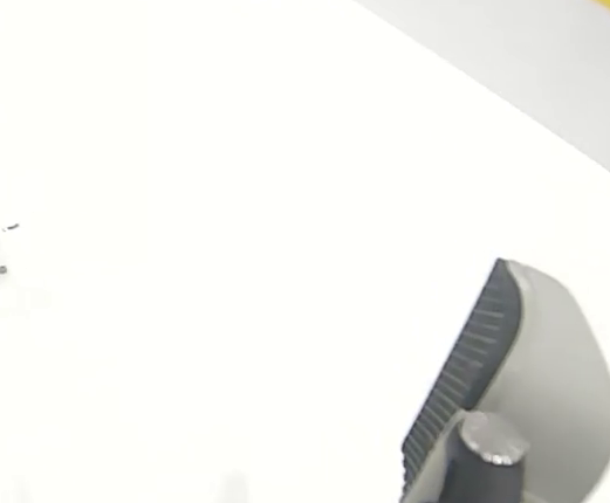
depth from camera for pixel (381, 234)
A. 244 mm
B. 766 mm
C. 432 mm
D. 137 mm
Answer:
C
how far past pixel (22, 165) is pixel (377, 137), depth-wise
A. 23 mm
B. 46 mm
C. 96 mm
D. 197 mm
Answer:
C
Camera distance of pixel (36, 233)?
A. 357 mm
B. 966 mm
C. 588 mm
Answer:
A
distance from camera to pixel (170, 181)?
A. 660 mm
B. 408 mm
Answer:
B
